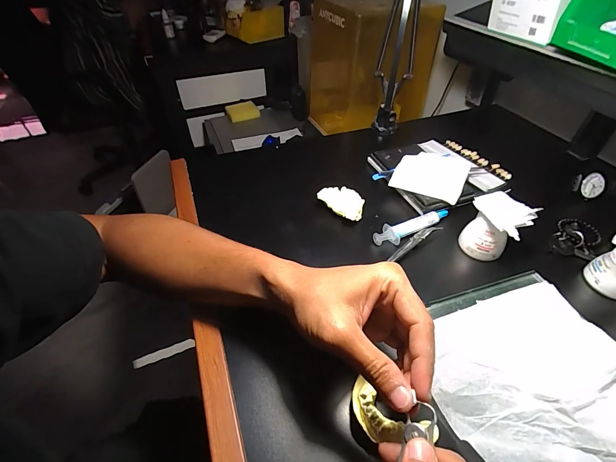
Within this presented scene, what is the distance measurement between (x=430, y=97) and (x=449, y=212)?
1.891 feet

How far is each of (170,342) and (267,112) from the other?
3.005ft

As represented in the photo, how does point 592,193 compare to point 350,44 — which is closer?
point 592,193

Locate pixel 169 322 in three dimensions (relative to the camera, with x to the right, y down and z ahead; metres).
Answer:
(-0.509, 0.335, 1.166)

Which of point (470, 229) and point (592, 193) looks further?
point (592, 193)

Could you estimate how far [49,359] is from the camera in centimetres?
107.1

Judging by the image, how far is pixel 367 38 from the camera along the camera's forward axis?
2.068 feet

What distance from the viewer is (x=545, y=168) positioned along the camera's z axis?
1.874ft

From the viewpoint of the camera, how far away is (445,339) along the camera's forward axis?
0.300 metres

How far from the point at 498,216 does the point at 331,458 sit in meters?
0.285

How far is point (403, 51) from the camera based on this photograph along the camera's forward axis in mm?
513

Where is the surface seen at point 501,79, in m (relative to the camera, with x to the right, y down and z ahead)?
(0.400, -0.313, 0.654)

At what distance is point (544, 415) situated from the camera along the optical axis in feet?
0.822

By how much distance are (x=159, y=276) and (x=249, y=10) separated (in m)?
1.009

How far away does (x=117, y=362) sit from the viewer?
3.713ft

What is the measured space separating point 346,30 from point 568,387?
0.659 metres

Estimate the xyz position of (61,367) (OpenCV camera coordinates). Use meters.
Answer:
(-0.841, 0.465, 1.081)

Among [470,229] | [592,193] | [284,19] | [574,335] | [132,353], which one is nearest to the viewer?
[574,335]

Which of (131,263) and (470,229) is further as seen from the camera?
(470,229)

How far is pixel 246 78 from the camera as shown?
1.116 m

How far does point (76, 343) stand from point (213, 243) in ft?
3.743

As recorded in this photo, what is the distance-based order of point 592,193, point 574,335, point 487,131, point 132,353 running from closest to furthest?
point 574,335
point 592,193
point 487,131
point 132,353

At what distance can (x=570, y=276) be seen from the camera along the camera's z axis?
387 millimetres
